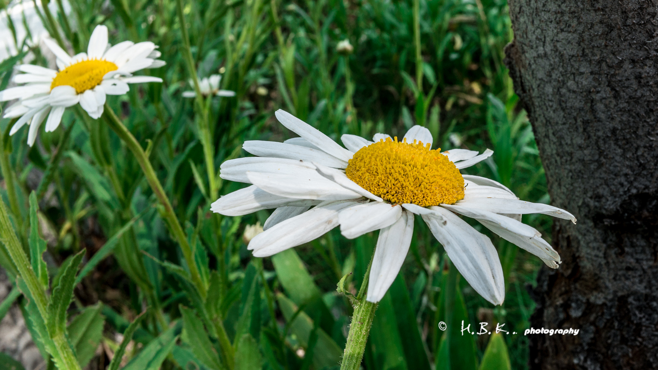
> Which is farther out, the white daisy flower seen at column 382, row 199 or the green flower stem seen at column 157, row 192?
The green flower stem.
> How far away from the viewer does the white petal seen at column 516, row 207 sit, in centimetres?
12.1 centimetres.
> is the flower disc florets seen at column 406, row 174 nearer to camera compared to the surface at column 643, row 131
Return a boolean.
True
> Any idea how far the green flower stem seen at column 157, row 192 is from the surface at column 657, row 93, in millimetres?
153 millimetres.
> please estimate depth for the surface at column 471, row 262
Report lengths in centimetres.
11.4 centimetres.
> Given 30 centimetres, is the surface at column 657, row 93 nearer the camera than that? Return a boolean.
True
